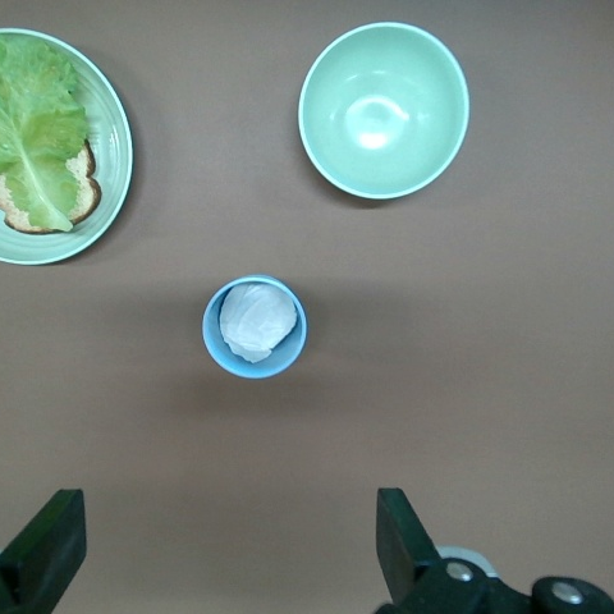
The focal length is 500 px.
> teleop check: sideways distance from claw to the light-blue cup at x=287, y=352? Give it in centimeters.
Right: 2.9 centimeters
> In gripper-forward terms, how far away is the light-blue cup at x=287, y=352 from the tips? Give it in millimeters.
About 249 millimeters
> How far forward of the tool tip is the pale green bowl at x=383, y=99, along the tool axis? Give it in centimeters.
About 28.4 centimeters
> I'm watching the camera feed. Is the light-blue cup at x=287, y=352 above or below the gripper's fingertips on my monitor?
Above
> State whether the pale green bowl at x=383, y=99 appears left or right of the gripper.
Right
